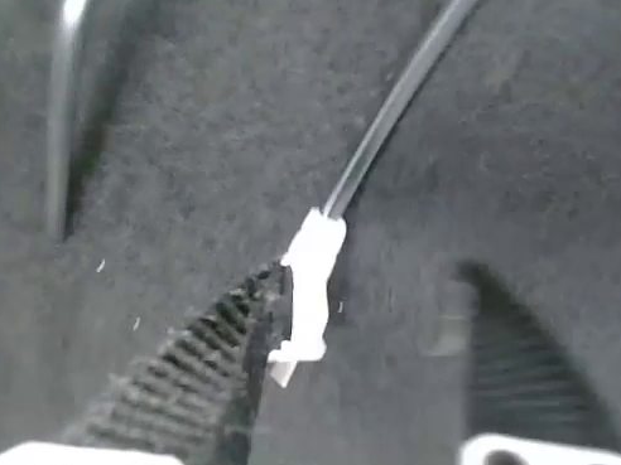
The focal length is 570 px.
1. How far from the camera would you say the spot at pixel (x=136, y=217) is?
~14.4 cm
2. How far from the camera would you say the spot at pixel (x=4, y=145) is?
~13.7 cm
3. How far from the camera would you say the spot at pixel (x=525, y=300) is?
~14.9 cm
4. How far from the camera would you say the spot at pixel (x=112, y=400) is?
~9.0 cm
